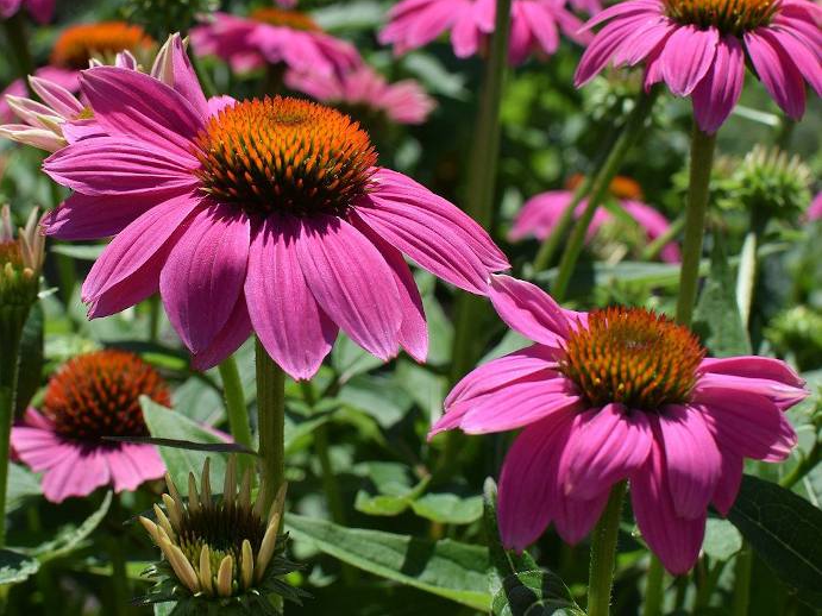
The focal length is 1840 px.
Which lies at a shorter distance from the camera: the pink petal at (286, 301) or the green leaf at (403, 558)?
The pink petal
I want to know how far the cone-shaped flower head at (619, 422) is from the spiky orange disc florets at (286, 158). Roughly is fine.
0.09 metres
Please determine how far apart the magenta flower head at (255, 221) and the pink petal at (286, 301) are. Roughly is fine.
0.03 metres
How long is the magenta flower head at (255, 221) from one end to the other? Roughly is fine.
0.09 metres
